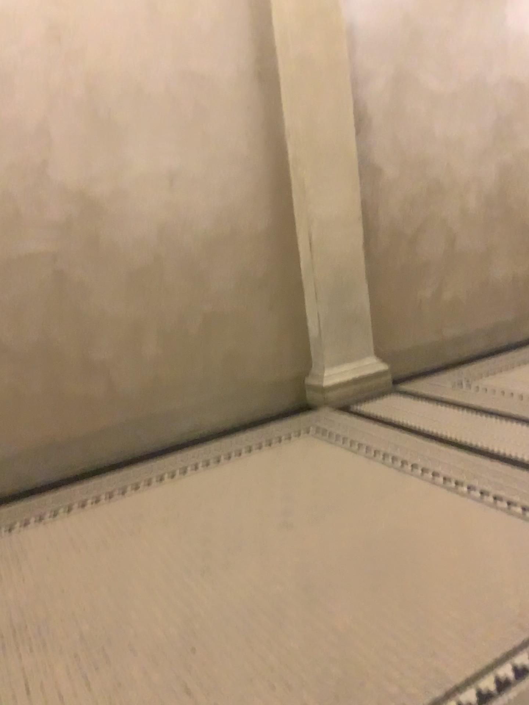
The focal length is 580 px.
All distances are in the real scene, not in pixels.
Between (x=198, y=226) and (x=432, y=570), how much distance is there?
2.94m

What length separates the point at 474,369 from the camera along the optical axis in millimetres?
4973

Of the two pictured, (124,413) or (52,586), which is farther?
(124,413)

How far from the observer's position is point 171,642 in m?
2.05

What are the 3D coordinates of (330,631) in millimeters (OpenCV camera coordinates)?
(231, 980, 2002)

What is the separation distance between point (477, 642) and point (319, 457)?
1.75m

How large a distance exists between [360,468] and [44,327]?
87.7 inches

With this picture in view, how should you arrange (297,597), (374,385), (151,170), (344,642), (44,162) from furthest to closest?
1. (374,385)
2. (151,170)
3. (44,162)
4. (297,597)
5. (344,642)

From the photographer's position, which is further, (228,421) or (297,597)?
(228,421)

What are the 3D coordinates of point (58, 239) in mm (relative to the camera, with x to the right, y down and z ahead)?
(-1351, -692, 3842)

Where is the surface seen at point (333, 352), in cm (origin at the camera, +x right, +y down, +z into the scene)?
(59, 7, 491)

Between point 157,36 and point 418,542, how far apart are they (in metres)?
3.60

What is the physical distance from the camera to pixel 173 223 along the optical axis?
13.9ft

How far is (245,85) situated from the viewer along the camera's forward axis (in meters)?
4.39

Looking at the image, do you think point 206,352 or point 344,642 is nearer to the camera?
point 344,642

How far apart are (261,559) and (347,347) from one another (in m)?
2.69

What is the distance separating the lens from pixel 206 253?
439 centimetres

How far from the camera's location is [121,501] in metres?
3.29

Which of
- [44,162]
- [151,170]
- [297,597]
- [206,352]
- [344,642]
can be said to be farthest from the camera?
[206,352]

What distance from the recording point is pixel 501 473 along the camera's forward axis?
3031mm

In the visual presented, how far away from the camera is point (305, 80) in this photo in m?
4.43

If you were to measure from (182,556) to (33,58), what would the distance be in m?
3.11

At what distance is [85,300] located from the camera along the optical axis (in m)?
3.98
